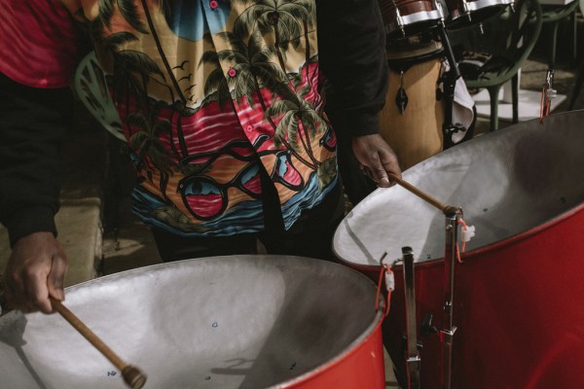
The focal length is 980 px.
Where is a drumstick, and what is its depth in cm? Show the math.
Position in the image: (101, 347)
Edges: (49, 298), (143, 385)
Size in the image = sqrt((143 - 49)^2 + (385 - 298)^2) = 128 px
Physical size: about 20.1 cm
Distance from the camera = focal length * physical size / size in the image = 980 * 20.1 / 128 = 153.9 cm
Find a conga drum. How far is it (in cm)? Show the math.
Position in the image: (413, 101)
Edges: (412, 165), (415, 37)
Size in the image = sqrt((415 - 412)^2 + (165 - 37)^2) = 128 px
Physical size: about 44.3 cm
Distance from the camera = focal length * physical size / size in the image = 980 * 44.3 / 128 = 339.2 cm
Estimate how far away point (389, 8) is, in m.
3.193
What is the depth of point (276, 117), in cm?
182.5
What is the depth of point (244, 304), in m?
1.813
